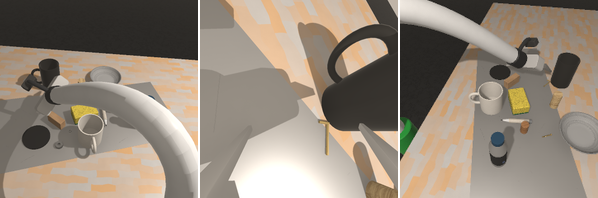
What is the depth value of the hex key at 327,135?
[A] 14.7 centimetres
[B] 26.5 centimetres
[A] 14.7 centimetres
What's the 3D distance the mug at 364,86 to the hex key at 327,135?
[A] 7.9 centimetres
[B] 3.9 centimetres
[A] 7.9 centimetres
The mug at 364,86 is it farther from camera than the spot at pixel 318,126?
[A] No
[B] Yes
[A] No
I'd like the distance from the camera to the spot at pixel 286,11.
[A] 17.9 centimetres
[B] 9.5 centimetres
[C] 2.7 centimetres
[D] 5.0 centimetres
[A] 17.9 centimetres
